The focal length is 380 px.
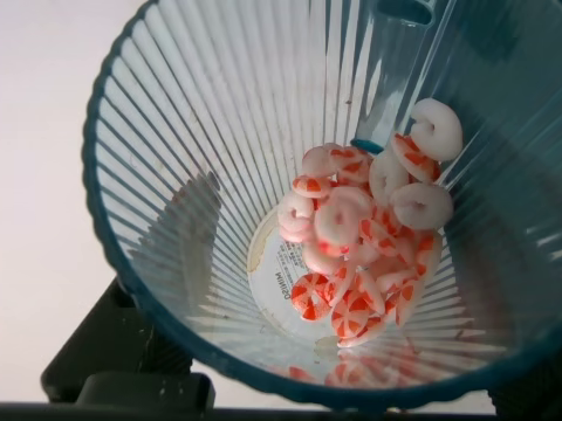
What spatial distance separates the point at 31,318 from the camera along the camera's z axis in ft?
0.936

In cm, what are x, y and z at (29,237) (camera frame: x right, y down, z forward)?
(-17.9, 2.0, 27.4)

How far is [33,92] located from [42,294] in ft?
0.465

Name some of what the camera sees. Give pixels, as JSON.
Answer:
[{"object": "cup", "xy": [197, 176]}]

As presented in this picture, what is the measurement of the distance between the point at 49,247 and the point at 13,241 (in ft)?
0.097

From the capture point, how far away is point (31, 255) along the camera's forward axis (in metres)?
0.276

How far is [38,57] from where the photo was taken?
0.824 ft

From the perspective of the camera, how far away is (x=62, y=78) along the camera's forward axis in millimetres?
249

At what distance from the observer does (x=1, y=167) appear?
270 millimetres

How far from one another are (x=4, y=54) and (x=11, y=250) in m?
0.136

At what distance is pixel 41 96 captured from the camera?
25.5cm

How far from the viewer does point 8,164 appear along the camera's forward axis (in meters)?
0.268

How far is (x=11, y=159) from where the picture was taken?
0.267m

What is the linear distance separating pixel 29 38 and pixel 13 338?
21.7cm

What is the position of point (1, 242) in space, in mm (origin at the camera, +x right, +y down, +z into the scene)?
(-202, 23, 279)

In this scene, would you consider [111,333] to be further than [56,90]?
No
